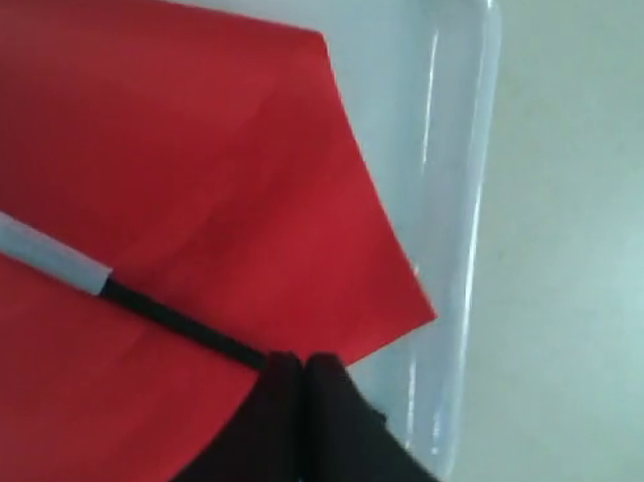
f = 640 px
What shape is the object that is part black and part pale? Long, thin and straight
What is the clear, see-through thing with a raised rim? A plastic tray or box
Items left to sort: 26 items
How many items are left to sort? 26 items
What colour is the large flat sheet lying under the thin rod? Red
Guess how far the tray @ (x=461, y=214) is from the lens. Roughly 231 mm.
